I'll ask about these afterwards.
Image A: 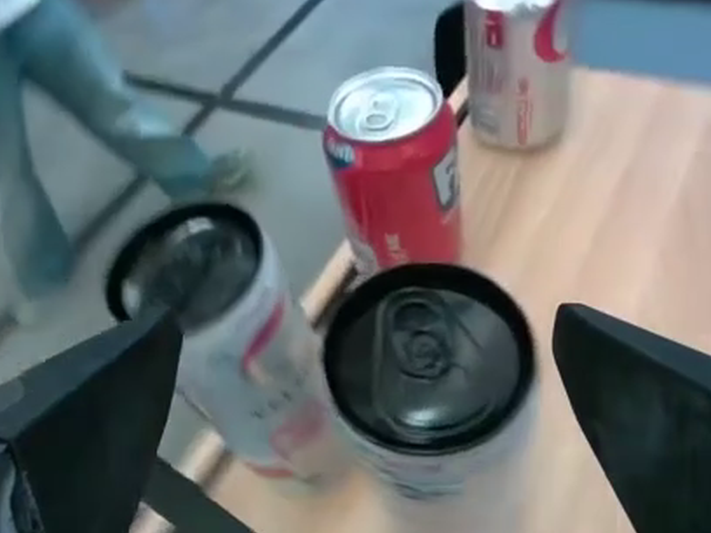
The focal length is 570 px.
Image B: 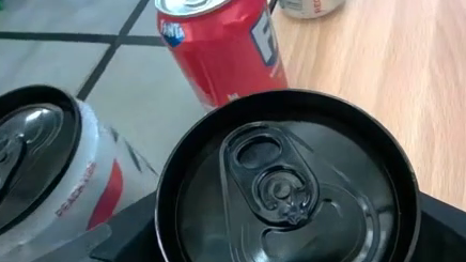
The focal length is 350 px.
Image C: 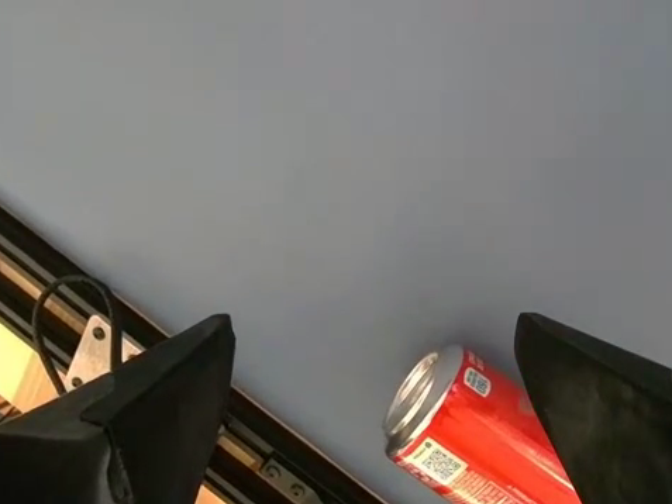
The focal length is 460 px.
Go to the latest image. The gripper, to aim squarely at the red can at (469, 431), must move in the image down.
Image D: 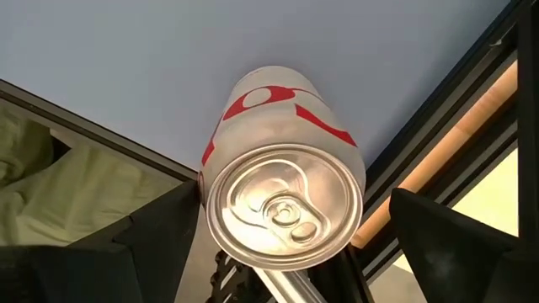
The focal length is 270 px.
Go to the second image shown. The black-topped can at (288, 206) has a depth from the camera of 8.1 cm.
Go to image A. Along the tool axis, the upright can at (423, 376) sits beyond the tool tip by 2.2 cm.
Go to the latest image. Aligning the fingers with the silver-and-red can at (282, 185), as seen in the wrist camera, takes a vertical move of 1.2 cm up.
